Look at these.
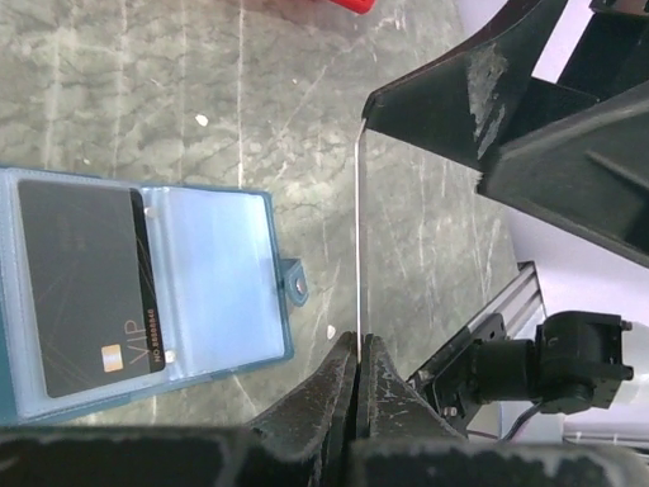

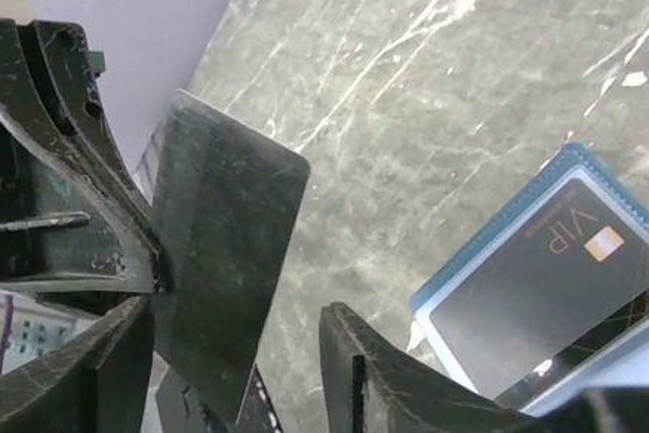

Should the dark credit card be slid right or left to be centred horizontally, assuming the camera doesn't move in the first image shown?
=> right
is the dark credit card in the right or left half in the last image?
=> right
